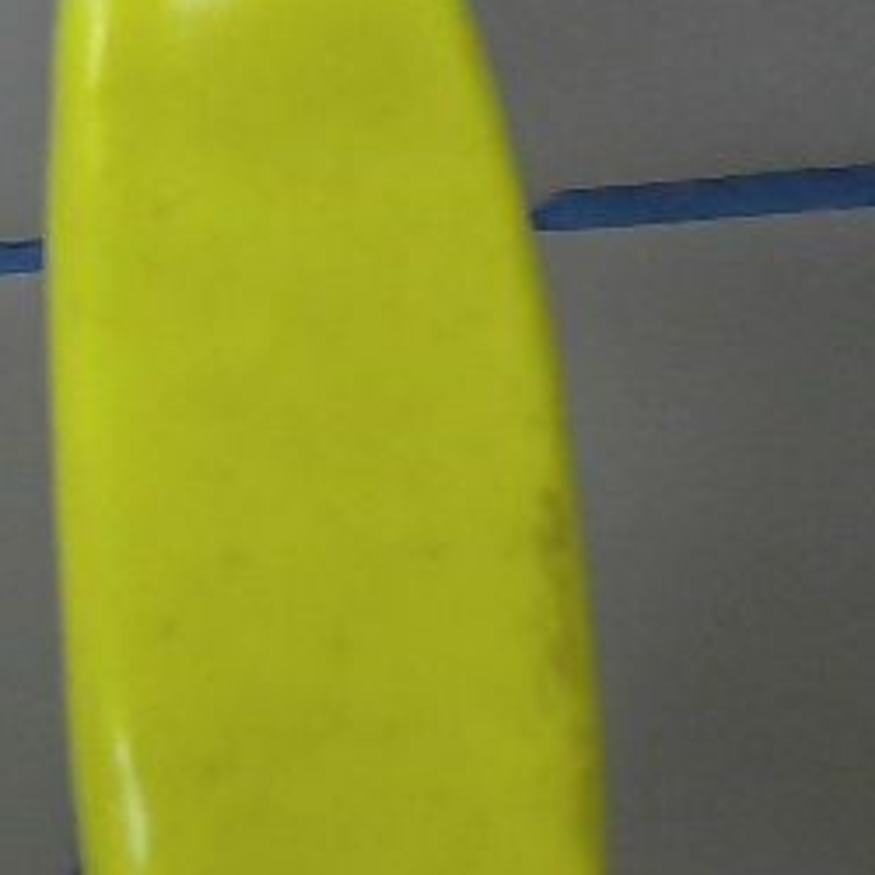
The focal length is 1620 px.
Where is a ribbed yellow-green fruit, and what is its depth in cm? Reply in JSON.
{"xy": [320, 530], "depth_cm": 11.6}
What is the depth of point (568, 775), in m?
0.12
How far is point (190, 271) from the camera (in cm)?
11.9
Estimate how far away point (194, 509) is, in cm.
11.7
